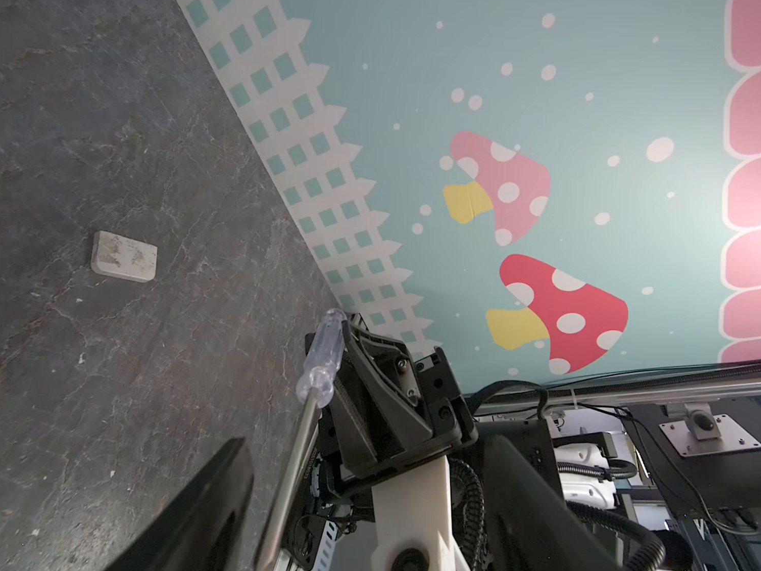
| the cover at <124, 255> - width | 38 millimeters |
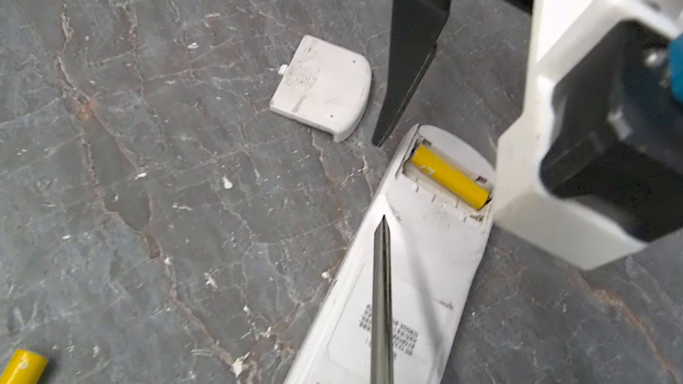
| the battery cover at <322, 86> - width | 47 millimeters |
